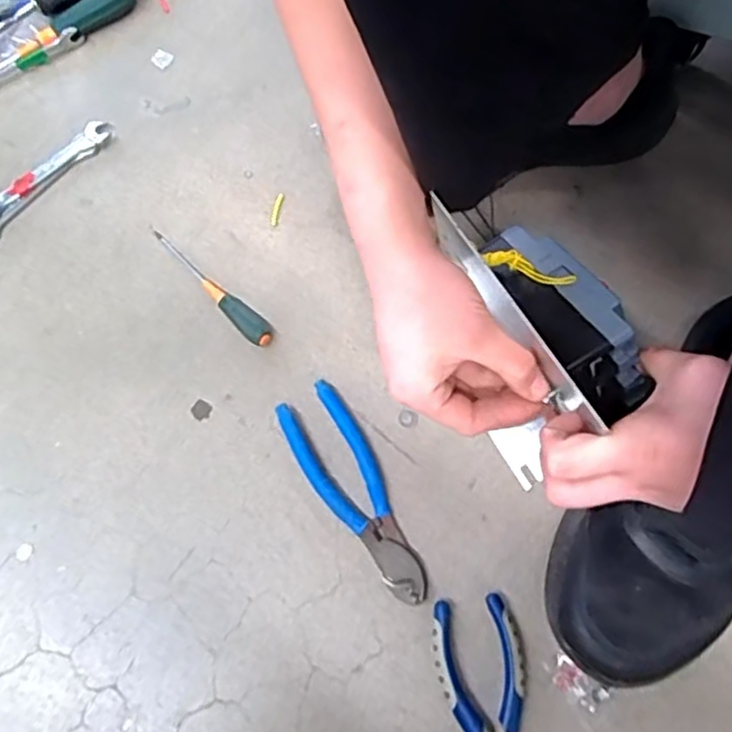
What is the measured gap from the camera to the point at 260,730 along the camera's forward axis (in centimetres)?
48.0

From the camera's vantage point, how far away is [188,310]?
1.842 feet

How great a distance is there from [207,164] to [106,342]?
0.603ft

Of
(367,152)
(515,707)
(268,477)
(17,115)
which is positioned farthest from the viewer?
(17,115)

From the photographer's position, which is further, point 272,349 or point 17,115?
point 17,115

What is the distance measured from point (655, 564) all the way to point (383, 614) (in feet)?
0.595

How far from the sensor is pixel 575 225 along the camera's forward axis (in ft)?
1.856

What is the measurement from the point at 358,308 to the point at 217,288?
119 mm

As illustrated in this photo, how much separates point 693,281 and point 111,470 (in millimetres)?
492

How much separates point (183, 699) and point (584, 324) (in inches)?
14.10

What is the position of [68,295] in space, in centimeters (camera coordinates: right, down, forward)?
(-25.4, -6.4, 57.3)

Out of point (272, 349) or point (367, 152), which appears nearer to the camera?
point (367, 152)

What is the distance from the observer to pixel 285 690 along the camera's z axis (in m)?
0.486

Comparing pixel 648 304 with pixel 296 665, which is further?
pixel 648 304

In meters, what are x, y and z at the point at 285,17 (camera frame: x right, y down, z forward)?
(-0.050, -0.216, 0.386)

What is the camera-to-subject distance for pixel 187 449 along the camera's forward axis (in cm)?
53.2

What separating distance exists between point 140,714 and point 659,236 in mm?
533

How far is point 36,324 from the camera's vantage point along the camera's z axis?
0.568 metres

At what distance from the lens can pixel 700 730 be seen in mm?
466

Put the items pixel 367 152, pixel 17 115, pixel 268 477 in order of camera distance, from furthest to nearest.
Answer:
pixel 17 115 → pixel 268 477 → pixel 367 152

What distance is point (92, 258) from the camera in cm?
58.0

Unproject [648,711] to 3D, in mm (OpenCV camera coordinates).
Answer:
(181, 214, 470)

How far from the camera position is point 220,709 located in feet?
1.584
